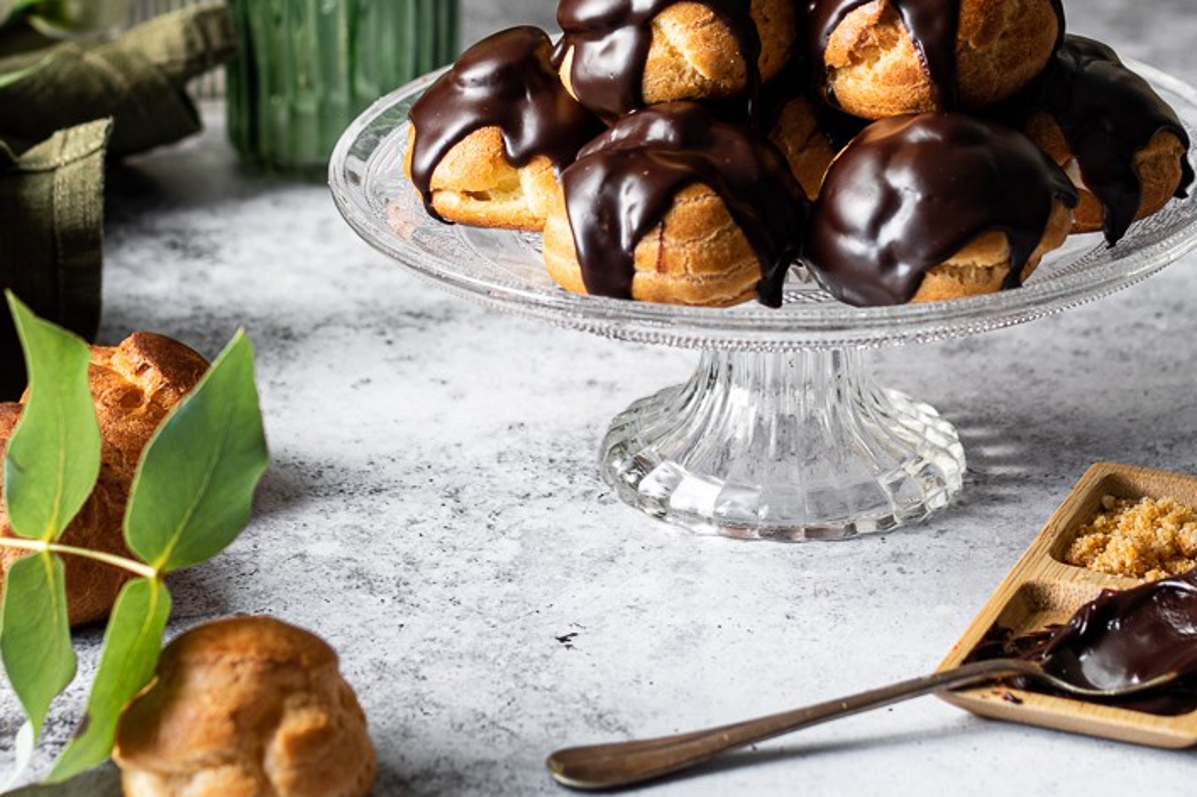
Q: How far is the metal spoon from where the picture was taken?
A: 29.8 in
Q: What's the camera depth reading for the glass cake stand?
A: 33.8 in
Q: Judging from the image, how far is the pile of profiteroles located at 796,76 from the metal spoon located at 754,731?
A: 5.8 in
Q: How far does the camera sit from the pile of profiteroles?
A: 32.7 in
